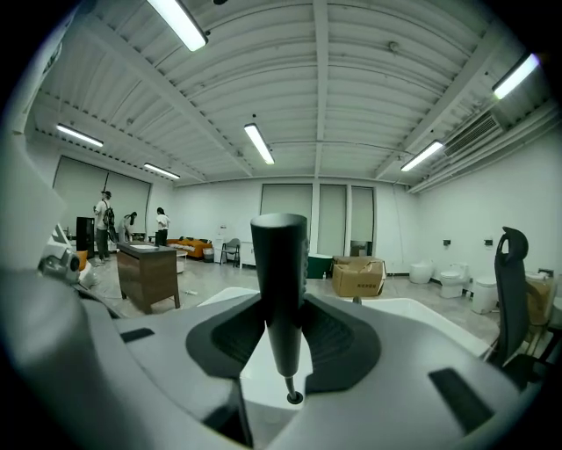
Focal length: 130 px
Straight-line distance, the surface at (398, 202) to the surface at (184, 121): 18.8 feet.
Straight-line distance, the surface at (392, 186) to the surface at (396, 171): 2.0 feet.
Straight-line distance, the surface at (310, 224) to the surface at (256, 141): 8.4 feet.
From where the picture was taken, the surface at (256, 141) is about 6.8 feet away.
The z-distance from the camera to the surface at (398, 202) is 10.8 feet.
The camera sees the surface at (184, 121) at a depth of 5.7 feet.
